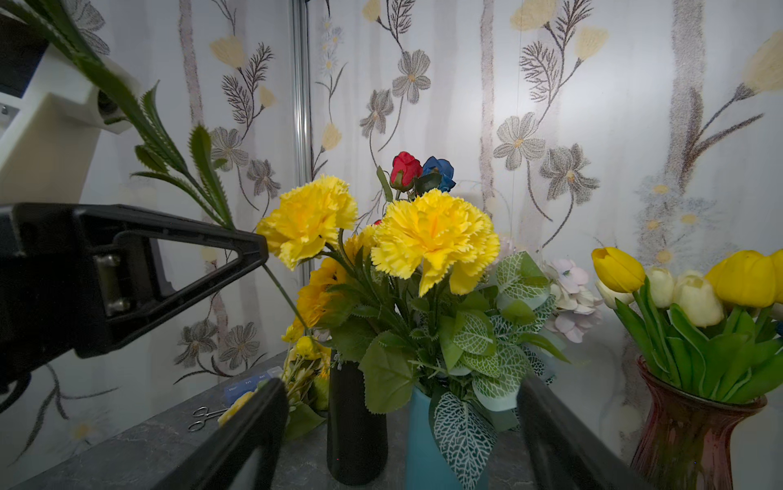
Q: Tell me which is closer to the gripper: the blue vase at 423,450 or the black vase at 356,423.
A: The blue vase.
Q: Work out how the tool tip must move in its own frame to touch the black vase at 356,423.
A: 6.0 cm to the left, 30.8 cm down, 17.9 cm forward.
